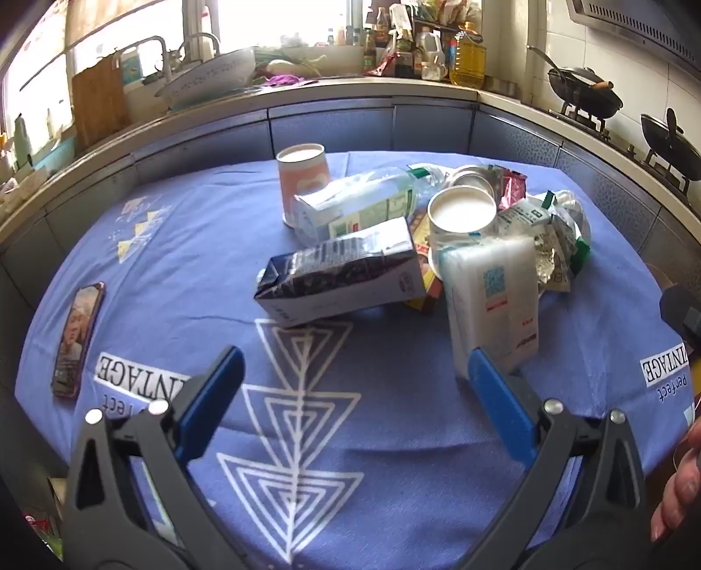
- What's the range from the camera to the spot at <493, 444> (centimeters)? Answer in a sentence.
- The spot at <493, 444> sits 14.3 centimeters from the camera.
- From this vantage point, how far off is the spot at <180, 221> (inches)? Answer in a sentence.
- The estimated depth of the spot at <180, 221> from the camera is 13.3 inches.
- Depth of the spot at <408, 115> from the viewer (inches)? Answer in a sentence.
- Seen from the camera, the spot at <408, 115> lies at a depth of 29.7 inches.
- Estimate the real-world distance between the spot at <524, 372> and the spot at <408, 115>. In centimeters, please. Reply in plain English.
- Straight-line distance, the spot at <524, 372> to the spot at <408, 115>: 83.5 centimeters.
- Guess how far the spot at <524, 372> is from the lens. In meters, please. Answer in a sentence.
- The distance from the camera to the spot at <524, 372> is 0.179 meters.
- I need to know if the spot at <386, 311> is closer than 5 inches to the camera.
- No.
